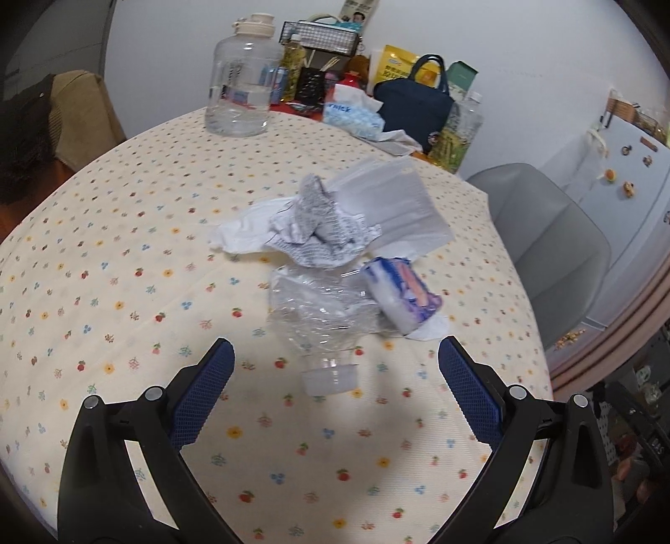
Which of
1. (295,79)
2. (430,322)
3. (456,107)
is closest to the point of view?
(430,322)

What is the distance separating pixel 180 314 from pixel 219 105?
36.0cm

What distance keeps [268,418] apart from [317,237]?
0.386 feet

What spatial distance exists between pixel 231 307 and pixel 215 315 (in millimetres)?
13

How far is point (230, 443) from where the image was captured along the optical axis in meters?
0.108

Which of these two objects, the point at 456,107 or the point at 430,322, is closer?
the point at 430,322

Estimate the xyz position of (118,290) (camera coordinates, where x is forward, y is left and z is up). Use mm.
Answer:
(141, 161, -16)

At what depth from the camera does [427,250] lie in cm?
22.3

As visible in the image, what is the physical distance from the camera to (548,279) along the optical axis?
0.462 m

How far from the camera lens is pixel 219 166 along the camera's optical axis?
292 mm

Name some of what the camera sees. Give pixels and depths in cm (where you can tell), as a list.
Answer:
- white plastic sheet [398,201]: 18.9 cm
- blue-purple tissue pack [401,293]: 15.7 cm
- flowered tablecloth [125,260]: 15.9 cm
- crushed clear plastic bottle [322,318]
- navy bag [414,105]: 54.7 cm
- tissue box [351,112]: 50.0 cm

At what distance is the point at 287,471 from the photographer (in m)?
0.106

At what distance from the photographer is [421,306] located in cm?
16.8

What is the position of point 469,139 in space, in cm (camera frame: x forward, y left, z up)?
(51.2, -33.1, 31.6)

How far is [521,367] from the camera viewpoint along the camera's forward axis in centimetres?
20.4

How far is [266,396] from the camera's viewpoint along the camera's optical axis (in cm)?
13.4

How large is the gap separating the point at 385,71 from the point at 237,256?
774 millimetres

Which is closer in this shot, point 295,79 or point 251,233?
point 251,233
